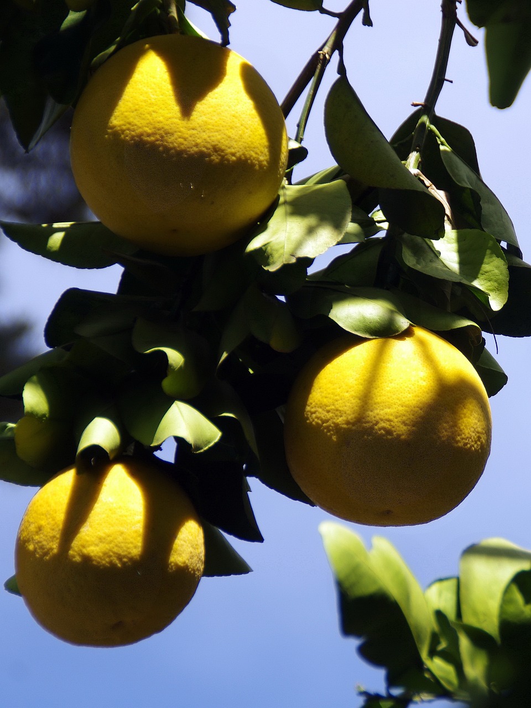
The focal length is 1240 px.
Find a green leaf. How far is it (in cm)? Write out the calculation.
Position in the image: (378, 163)
Edge pixels: (327, 96), (435, 237)
Size in the image = sqrt((435 - 327)^2 + (237 - 96)^2) = 178 px
Real size: about 9.5 cm
Distance = focal length * real size / size in the image = 1240 * 9.5 / 178 = 66.2 cm
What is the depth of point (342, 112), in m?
0.68
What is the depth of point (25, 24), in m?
0.68
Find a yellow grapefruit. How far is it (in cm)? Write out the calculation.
Position in the image: (178, 145)
Edge pixels: (121, 50), (235, 239)
Size in the image = sqrt((235 - 121)^2 + (239 - 50)^2) = 221 px
Real size: about 11.1 cm
Distance = focal length * real size / size in the image = 1240 * 11.1 / 221 = 62.3 cm
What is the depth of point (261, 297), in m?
0.64
